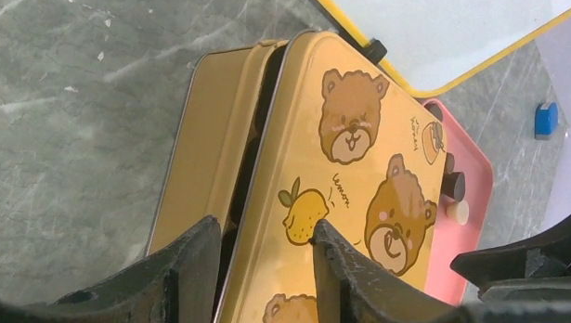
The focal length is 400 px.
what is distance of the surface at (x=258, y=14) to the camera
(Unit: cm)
24.6cm.
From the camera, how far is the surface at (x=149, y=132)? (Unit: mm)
207mm.
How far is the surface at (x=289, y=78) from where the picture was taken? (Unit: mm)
181mm.
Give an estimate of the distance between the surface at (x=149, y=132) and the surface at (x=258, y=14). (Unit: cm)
9.9cm.
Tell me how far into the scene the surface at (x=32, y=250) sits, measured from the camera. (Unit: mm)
174mm.
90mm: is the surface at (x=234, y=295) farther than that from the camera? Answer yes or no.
Yes.
